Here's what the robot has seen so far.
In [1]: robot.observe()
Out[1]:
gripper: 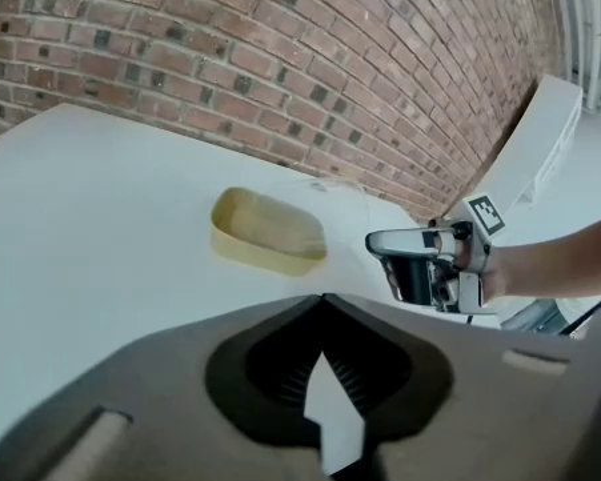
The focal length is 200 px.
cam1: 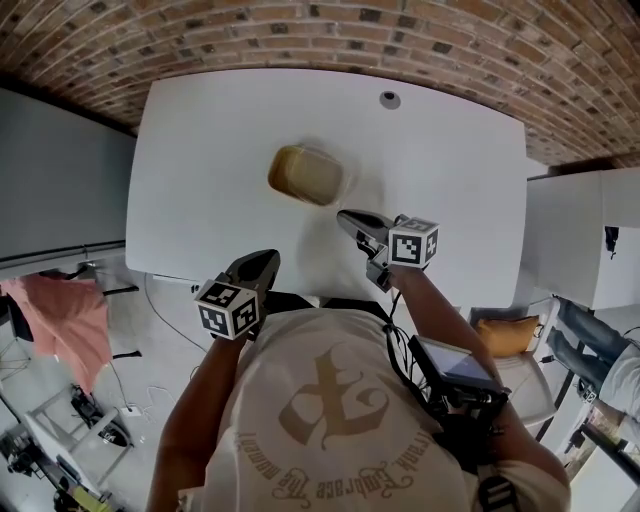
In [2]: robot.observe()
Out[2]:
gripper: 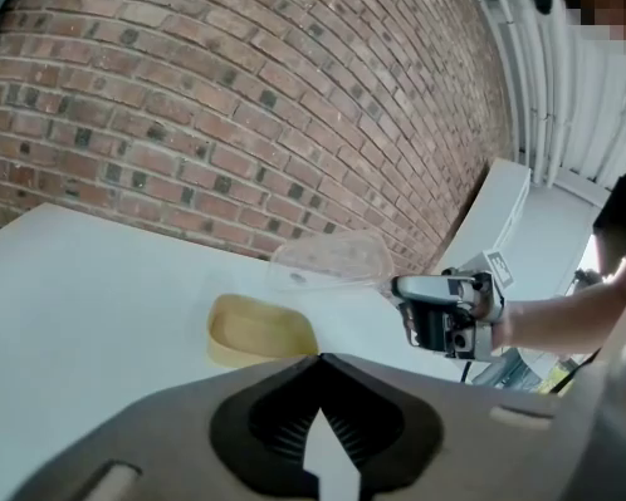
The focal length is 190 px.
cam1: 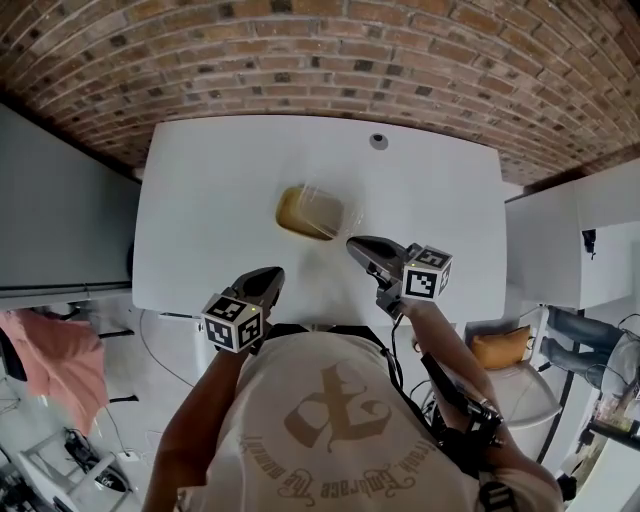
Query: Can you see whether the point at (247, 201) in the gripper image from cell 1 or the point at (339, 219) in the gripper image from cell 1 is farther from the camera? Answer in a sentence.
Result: The point at (339, 219) in the gripper image from cell 1 lies farther out.
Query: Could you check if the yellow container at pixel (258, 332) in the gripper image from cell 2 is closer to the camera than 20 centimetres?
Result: no
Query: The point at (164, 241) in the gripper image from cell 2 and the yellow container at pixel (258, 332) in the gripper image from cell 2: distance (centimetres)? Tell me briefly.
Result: Looks like 32.7 centimetres.
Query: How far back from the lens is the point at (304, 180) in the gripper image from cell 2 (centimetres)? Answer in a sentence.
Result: The camera is 54.3 centimetres from the point at (304, 180) in the gripper image from cell 2.
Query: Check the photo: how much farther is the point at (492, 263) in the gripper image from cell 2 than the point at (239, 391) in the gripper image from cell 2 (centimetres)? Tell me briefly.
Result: Around 12.9 centimetres, I think.
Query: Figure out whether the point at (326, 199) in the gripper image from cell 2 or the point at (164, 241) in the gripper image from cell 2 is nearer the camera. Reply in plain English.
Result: The point at (164, 241) in the gripper image from cell 2, I think.
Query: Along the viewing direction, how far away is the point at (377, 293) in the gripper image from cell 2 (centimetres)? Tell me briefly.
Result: Maybe 87.2 centimetres.
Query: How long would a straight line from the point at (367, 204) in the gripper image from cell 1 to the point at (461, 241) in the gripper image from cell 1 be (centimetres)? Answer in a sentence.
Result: They're about 48.0 centimetres apart.
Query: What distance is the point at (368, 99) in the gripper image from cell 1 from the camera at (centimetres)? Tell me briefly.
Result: Depth: 48.0 centimetres.
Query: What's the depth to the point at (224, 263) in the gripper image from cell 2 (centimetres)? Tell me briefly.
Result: Around 46.0 centimetres.
